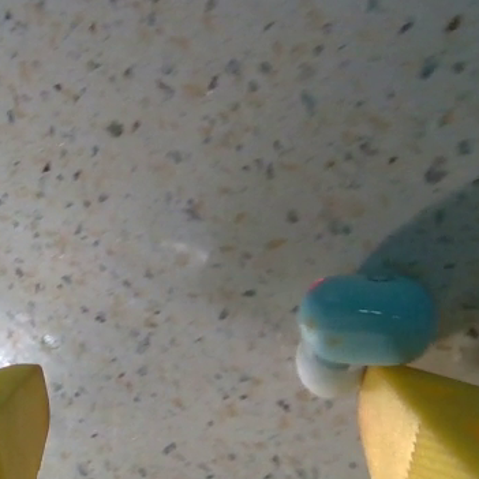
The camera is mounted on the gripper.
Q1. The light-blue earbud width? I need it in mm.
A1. 16 millimeters

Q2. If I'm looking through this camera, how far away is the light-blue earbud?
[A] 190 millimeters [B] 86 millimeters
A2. [B]

